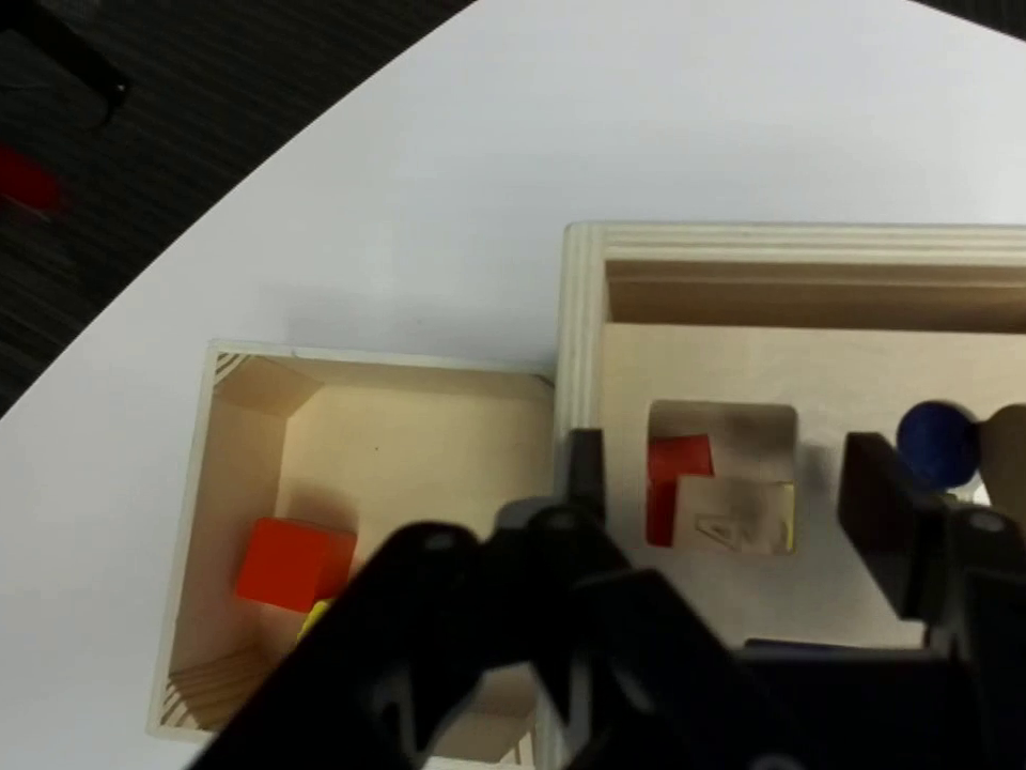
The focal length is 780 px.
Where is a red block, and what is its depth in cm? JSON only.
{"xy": [297, 563], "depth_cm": 29.0}
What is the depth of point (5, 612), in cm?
33.0
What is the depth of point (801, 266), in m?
0.190
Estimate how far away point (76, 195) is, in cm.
119.0
